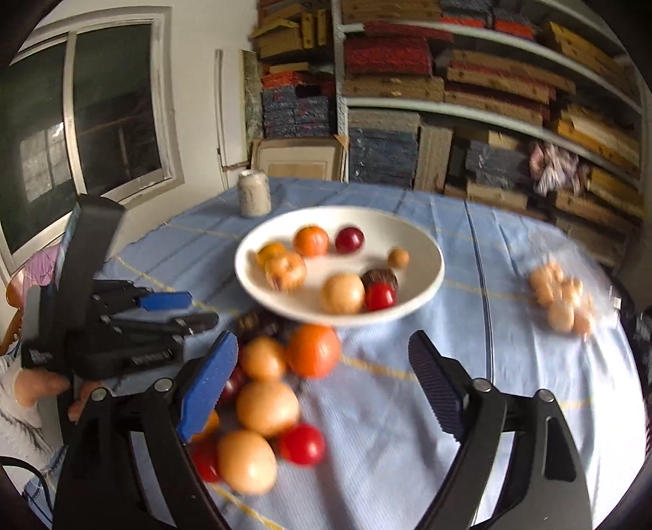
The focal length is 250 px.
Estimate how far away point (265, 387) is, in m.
0.16
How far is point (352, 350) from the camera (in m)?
0.22
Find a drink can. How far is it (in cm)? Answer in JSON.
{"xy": [254, 195], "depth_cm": 46.7}
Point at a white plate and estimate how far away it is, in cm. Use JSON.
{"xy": [386, 230], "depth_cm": 37.9}
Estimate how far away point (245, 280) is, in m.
0.26
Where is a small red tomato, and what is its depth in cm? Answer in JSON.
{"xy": [302, 446], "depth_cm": 13.0}
